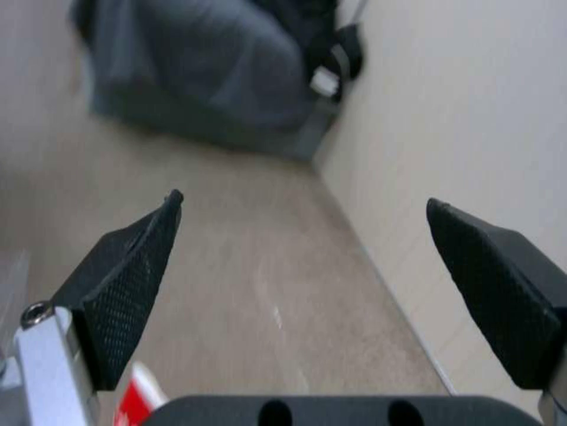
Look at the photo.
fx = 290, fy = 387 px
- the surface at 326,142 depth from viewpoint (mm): 1083
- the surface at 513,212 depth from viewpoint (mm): 610
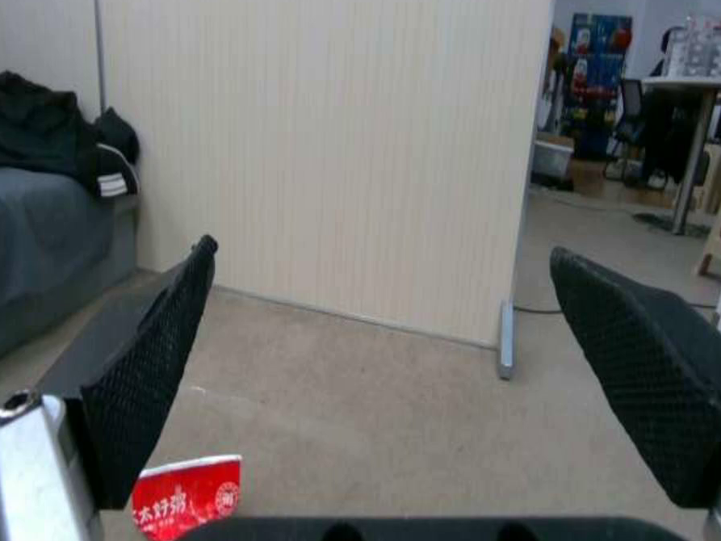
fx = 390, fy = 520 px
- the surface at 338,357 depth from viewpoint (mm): 1003
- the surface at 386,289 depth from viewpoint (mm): 1139
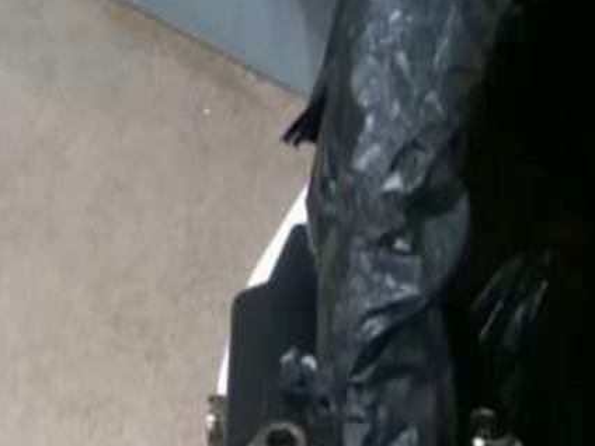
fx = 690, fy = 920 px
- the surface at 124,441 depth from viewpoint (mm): 501
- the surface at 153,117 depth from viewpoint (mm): 691
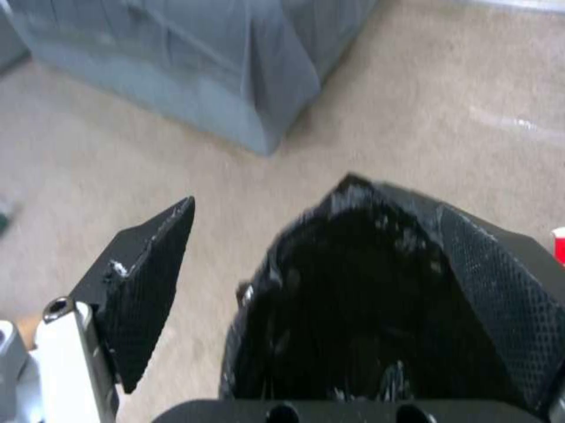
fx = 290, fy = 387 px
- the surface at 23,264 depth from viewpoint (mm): 687
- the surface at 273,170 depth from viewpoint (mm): 681
